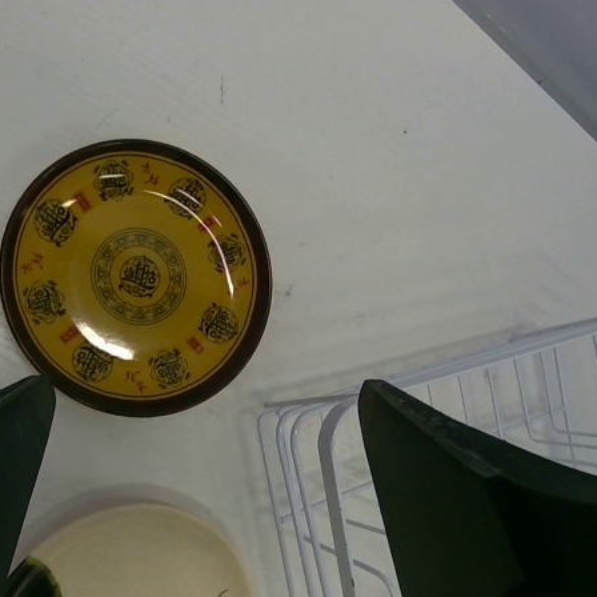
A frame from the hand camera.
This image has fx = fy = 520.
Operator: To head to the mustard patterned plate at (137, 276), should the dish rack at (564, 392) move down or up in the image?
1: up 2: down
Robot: 1
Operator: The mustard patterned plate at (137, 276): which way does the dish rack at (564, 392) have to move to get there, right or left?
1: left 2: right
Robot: 1
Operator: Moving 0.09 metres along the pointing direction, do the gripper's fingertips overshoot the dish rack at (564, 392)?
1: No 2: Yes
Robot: 1
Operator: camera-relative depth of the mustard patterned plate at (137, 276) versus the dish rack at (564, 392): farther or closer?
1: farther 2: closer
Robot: 2
